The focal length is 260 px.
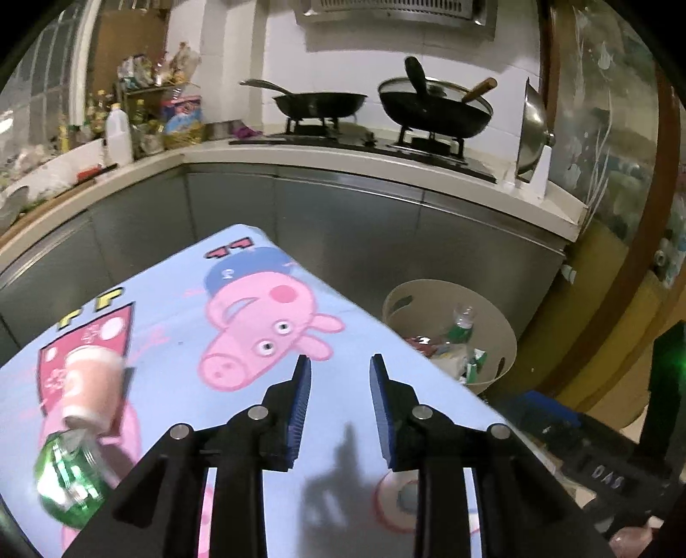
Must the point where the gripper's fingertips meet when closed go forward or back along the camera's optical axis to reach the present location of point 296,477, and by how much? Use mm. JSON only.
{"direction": "forward", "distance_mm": 42}

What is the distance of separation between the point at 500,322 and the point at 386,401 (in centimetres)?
37.6

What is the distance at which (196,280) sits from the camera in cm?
33.2

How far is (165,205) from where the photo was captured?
69.5cm

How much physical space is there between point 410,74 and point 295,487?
0.600m

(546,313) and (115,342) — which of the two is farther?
(546,313)

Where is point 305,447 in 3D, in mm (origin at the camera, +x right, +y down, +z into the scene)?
(-28, 128, 193)

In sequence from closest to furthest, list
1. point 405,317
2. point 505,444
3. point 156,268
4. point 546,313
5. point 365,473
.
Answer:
point 505,444, point 365,473, point 156,268, point 405,317, point 546,313

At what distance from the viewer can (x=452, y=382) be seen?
0.803 feet

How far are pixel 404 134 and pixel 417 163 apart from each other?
265 millimetres

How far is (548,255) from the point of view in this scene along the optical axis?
1.482 ft

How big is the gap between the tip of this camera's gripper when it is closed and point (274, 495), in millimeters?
135

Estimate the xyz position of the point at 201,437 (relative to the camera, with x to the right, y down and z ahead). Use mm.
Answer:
(-45, 46, 68)

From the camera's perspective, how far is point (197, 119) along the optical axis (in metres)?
0.784

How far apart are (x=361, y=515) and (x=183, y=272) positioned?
0.376 meters

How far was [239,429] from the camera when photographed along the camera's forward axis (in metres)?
0.070

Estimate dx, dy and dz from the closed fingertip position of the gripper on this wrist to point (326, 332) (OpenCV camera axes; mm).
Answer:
(-13, 6, 158)

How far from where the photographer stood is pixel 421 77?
0.343 m

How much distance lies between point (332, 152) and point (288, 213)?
213 millimetres

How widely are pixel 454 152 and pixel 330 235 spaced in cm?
47.6

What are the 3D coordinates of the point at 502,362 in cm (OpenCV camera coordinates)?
(24.2, 10.0, 32.5)

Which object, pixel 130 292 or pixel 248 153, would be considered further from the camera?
pixel 248 153

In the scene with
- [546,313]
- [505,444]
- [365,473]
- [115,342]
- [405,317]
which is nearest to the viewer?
[505,444]

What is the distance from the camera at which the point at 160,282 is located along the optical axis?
1.068 ft

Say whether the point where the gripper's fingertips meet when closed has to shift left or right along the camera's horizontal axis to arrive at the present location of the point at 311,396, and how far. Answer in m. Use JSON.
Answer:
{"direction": "left", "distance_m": 0.025}

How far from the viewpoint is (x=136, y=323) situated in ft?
0.868

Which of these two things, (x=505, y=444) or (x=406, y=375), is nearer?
(x=505, y=444)
